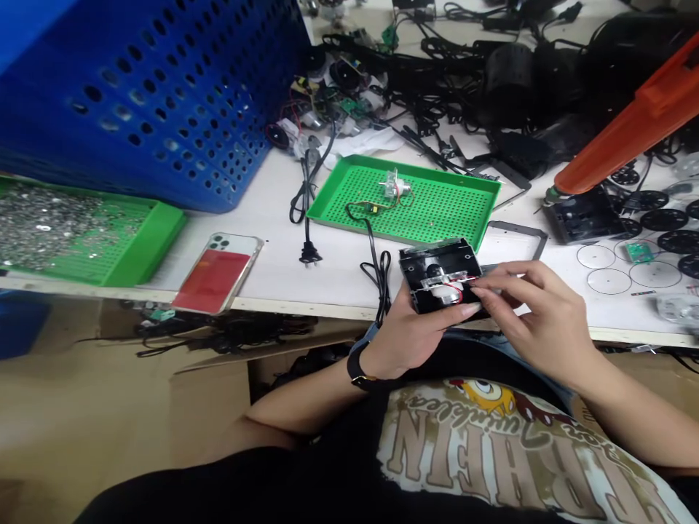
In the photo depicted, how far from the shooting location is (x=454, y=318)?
18.8cm

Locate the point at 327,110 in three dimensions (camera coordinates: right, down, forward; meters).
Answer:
(-0.030, -0.324, 0.412)

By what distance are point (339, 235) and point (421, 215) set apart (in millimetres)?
129

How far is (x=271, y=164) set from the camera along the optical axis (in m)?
0.45

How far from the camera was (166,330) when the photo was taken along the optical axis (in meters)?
0.78

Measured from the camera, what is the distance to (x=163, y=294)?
16.76 inches

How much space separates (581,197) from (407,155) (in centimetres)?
28.6

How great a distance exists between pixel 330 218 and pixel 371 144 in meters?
0.17

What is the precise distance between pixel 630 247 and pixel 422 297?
1.057 feet

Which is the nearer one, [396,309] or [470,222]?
[396,309]

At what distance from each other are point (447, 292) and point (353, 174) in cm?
29.8

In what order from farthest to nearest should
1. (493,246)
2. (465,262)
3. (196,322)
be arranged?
(196,322) > (493,246) > (465,262)

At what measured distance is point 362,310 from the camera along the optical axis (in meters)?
0.33

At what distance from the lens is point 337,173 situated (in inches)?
14.98

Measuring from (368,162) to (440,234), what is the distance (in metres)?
0.19

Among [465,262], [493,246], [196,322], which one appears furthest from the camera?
[196,322]

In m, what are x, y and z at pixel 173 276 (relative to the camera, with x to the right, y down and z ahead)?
(-0.237, 0.029, 0.429)

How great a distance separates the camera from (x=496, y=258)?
0.967ft

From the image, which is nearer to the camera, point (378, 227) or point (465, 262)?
point (465, 262)

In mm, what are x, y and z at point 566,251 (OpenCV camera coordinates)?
(306, -21, 264)

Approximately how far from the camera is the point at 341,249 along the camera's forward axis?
366 mm

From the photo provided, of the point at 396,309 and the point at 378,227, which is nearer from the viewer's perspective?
the point at 396,309

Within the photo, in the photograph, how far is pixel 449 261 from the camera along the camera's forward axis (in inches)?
8.88
